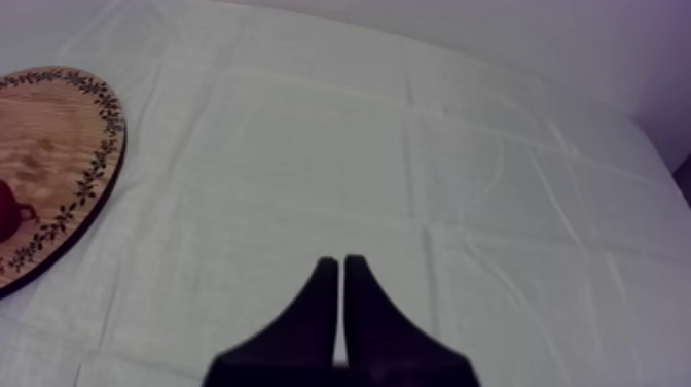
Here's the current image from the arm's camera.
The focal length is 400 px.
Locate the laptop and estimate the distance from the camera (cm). No laptop in this image
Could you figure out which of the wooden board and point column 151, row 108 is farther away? point column 151, row 108
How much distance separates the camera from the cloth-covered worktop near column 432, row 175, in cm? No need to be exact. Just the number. 40
